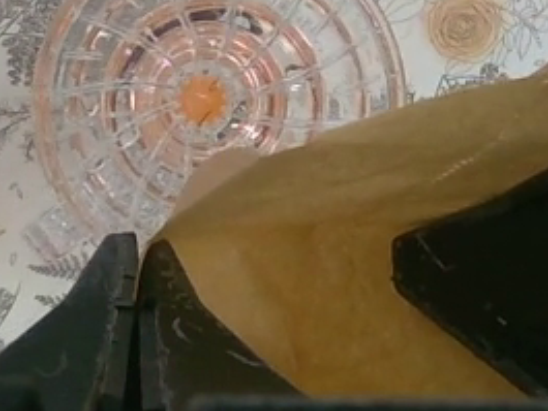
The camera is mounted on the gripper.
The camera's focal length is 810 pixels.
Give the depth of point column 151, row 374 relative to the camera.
about 8.4 centimetres
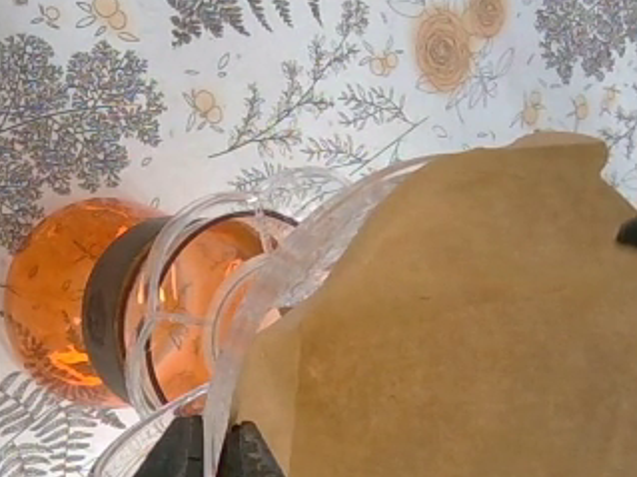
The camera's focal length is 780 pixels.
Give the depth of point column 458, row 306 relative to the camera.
about 17.0 centimetres
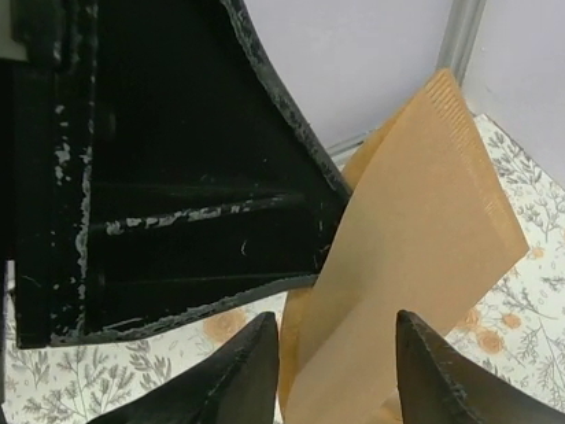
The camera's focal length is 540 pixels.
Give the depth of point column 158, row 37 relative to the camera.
about 9.2 centimetres
